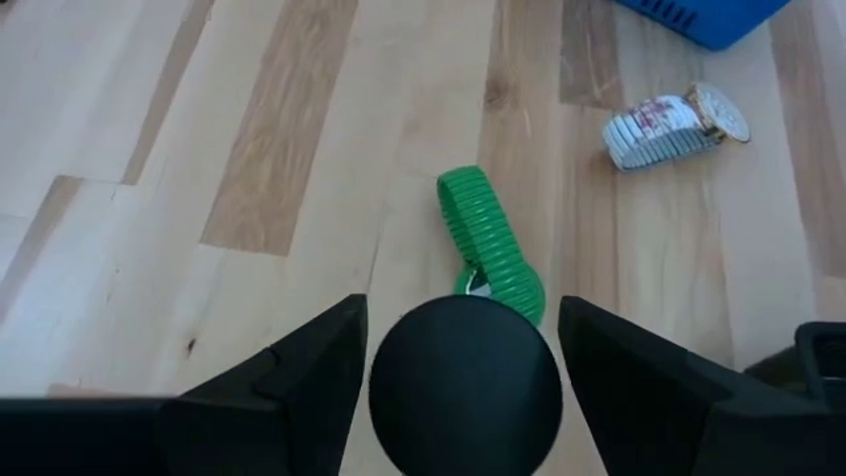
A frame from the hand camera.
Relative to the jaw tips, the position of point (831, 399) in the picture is lower.
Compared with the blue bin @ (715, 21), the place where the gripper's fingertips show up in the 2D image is lower.
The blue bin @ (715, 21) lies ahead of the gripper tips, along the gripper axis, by 18.1 centimeters.
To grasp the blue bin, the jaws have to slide right.
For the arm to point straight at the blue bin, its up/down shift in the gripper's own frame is 8.8 centimeters up.
